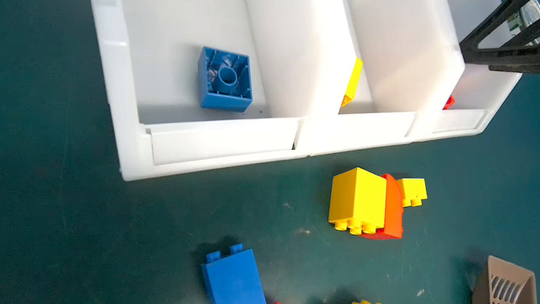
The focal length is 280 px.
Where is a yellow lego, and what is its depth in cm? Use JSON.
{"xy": [360, 188], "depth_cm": 21.5}
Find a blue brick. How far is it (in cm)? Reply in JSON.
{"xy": [234, 289], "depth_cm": 17.3}
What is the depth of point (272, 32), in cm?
20.2
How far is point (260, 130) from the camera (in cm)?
17.0
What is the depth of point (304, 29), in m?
0.171
